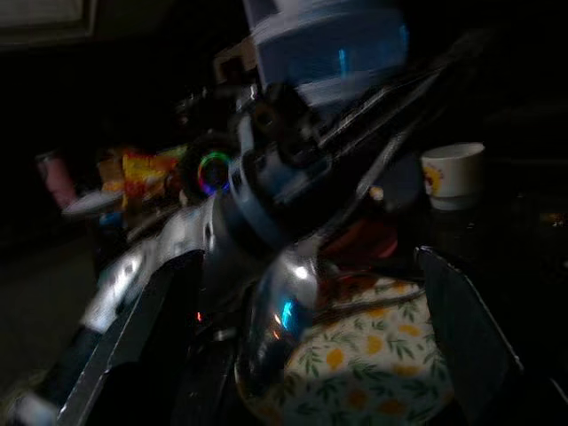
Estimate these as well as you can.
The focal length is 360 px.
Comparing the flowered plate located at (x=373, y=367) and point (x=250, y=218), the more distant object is the flowered plate located at (x=373, y=367).
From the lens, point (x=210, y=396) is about 11.4 in away.
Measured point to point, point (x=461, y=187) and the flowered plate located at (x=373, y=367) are 13.1 in apart.
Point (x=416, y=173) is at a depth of 22.4 in.
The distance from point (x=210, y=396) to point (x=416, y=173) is 17.4 in.
